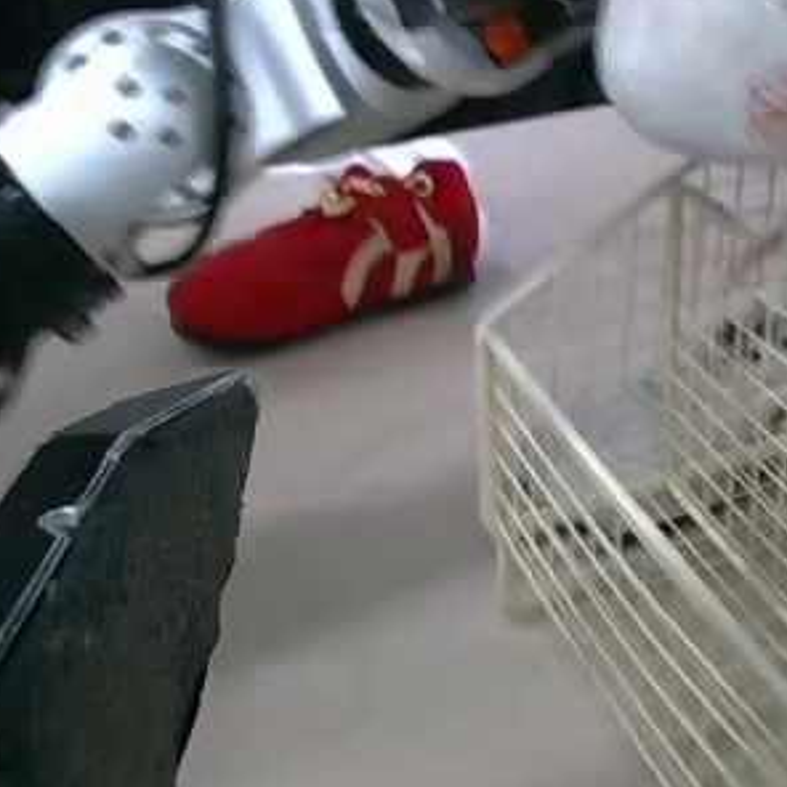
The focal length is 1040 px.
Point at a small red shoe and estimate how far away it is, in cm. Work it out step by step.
Position in the image: (384, 240)
Opposite edges: (168, 301), (476, 207)
Size in the image = √((476 − 168)² + (301 − 207)²) = 322 px
Actual size ≈ 14.9 cm
Distance from the camera = focal length × actual size ÷ size in the image = 1040 × 14.9 ÷ 322 = 48.1 cm
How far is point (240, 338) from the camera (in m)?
0.472
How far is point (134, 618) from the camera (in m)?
0.074
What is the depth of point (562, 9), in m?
0.237
